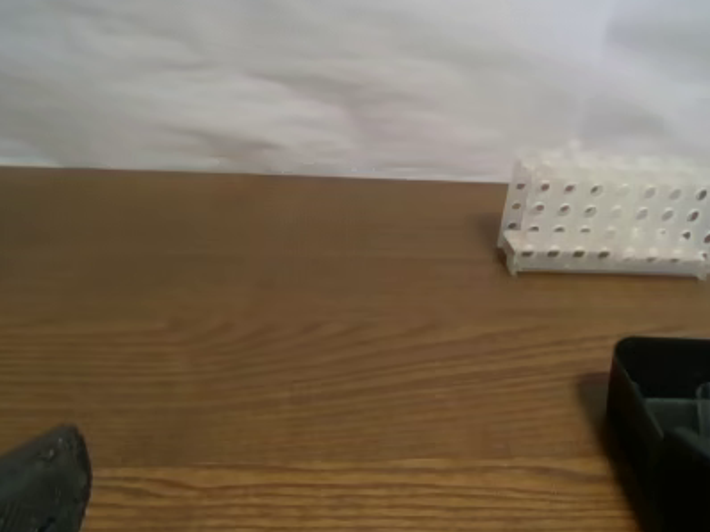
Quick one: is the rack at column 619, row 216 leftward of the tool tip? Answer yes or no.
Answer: no
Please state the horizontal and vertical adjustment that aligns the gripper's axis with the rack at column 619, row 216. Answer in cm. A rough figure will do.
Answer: right: 19 cm; down: 11 cm
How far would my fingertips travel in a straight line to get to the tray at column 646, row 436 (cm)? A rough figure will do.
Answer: 25 cm
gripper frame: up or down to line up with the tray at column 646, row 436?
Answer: down
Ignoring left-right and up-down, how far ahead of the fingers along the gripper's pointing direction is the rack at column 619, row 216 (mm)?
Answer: 380 mm
